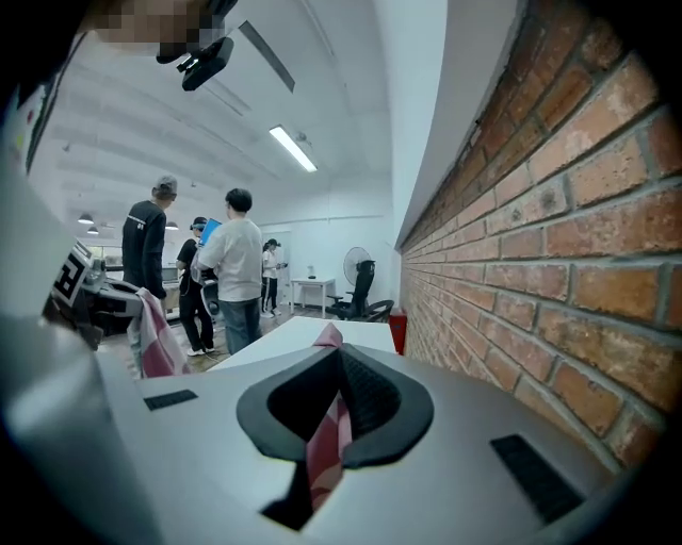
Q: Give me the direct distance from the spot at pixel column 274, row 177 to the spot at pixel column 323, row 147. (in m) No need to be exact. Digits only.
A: 1.89
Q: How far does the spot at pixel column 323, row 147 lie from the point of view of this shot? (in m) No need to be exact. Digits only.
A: 2.51
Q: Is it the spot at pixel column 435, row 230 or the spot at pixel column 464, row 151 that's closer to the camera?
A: spot at pixel column 464, row 151
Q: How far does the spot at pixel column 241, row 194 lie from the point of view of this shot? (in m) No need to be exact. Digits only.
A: 1.09
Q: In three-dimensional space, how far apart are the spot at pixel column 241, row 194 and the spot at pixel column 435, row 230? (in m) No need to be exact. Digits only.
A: 1.39
